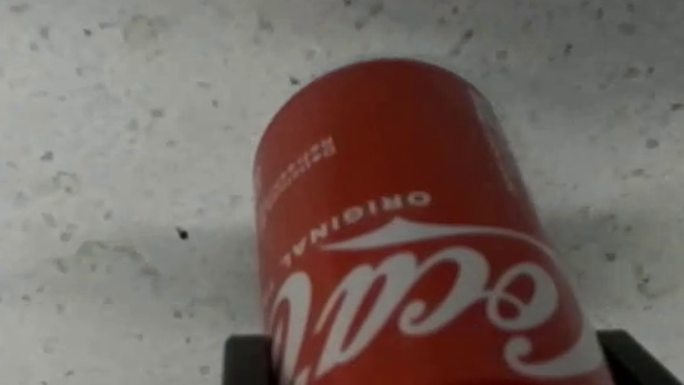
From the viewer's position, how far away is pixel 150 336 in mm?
239

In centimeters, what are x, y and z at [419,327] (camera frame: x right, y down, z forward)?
(1.1, 2.0, 13.3)

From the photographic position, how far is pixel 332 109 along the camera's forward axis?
180mm

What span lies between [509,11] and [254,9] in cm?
5.4

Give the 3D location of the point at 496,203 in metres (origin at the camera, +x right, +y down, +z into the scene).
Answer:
(0.026, 0.002, 0.159)

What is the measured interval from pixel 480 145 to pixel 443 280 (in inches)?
1.61

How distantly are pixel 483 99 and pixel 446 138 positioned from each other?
30mm

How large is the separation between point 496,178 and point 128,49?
0.273 ft

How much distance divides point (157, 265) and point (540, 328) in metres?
0.12

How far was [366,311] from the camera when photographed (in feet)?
0.45

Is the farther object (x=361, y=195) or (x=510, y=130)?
(x=510, y=130)

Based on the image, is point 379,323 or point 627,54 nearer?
point 379,323

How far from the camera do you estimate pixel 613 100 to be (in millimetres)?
220

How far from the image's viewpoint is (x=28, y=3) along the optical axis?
189 mm

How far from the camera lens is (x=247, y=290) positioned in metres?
0.23

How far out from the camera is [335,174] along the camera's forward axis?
0.17 meters

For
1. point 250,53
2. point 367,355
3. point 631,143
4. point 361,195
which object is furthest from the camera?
point 631,143

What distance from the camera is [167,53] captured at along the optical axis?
0.652 ft

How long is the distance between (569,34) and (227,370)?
112 mm

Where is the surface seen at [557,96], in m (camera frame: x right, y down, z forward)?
(0.048, -0.021, 0.218)

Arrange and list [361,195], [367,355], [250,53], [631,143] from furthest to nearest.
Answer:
[631,143] > [250,53] > [361,195] > [367,355]

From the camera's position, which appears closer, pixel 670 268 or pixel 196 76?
pixel 196 76

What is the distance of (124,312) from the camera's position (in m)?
0.23
